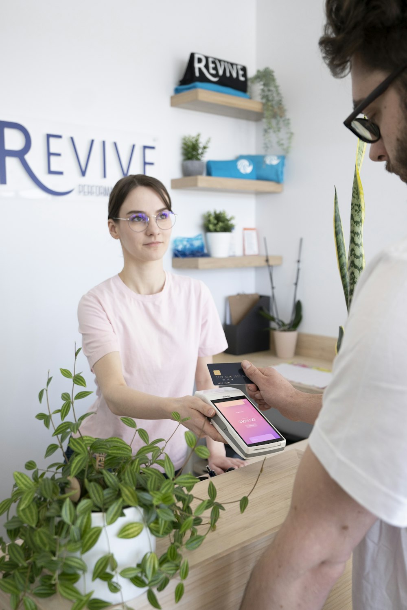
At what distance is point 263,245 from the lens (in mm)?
3631

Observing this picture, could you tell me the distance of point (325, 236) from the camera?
125 inches

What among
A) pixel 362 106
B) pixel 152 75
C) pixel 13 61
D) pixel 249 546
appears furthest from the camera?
pixel 152 75

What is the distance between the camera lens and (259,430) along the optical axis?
1122mm

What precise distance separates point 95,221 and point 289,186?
1.29 metres

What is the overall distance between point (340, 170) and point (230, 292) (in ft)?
3.32

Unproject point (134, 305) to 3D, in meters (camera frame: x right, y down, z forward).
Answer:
(-0.23, 0.00, 1.84)

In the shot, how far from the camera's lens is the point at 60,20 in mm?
2613

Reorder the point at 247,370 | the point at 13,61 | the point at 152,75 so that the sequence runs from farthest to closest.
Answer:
1. the point at 152,75
2. the point at 13,61
3. the point at 247,370

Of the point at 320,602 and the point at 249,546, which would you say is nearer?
the point at 320,602

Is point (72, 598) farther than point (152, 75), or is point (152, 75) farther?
point (152, 75)

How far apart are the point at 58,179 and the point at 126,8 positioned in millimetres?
1014

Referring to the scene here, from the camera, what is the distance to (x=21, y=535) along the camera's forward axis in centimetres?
76

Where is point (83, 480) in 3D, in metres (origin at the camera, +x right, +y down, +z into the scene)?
(-0.18, 0.26, 0.81)

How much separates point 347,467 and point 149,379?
4.18 ft

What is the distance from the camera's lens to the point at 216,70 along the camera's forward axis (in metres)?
3.13

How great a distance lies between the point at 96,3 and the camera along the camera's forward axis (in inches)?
108

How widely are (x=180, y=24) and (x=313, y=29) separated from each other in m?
0.77

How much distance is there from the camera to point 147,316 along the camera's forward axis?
6.09 ft

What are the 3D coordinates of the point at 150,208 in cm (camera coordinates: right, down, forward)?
(-18, -33, 188)

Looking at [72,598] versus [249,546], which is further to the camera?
[249,546]

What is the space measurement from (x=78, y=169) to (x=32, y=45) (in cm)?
58

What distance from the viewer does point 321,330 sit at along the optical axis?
3270mm
